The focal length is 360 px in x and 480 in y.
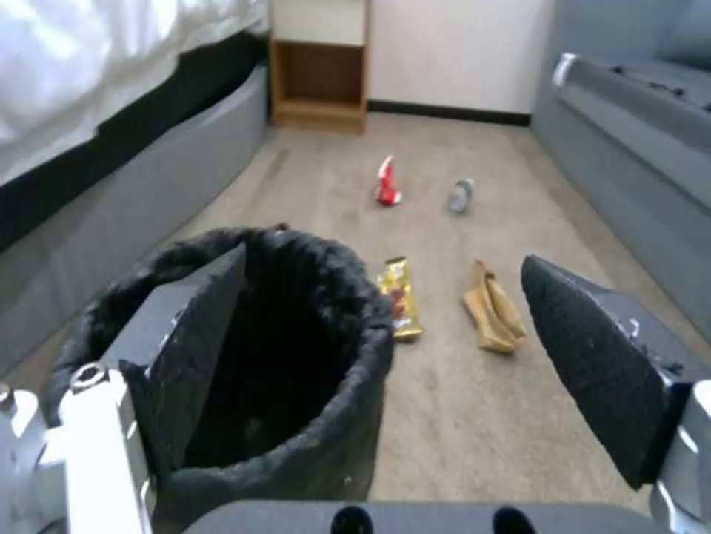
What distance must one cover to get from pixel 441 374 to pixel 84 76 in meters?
0.700

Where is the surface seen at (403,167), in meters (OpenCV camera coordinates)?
(0.184, -0.277, 1.367)

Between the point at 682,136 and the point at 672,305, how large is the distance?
298 mm

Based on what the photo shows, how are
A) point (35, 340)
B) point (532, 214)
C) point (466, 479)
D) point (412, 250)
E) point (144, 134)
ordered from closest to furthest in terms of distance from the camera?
point (466, 479), point (35, 340), point (144, 134), point (412, 250), point (532, 214)

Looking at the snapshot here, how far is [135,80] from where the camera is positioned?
0.691m

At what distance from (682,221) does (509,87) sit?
1109 mm

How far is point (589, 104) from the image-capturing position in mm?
1216

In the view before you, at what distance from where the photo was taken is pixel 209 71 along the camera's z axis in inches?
42.00

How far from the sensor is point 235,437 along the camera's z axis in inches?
19.17

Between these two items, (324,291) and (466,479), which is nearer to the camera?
(324,291)

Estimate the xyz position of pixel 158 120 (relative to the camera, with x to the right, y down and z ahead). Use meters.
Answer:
(-0.465, -0.258, 0.852)

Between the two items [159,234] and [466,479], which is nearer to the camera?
[466,479]

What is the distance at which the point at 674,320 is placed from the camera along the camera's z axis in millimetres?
819

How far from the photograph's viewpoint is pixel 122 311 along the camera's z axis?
0.348 meters

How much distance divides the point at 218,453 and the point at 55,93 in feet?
1.448

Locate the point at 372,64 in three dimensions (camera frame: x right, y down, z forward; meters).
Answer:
(0.092, -0.746, 1.782)

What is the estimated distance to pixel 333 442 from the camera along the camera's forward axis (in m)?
0.250

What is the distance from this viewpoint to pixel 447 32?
1703 millimetres

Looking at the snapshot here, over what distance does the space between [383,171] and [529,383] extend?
2.104 ft

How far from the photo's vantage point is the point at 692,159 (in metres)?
0.805

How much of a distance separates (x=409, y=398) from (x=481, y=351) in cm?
18.8

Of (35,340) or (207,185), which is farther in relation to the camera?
(207,185)

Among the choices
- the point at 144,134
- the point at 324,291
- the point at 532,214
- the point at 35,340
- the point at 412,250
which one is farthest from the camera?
the point at 532,214
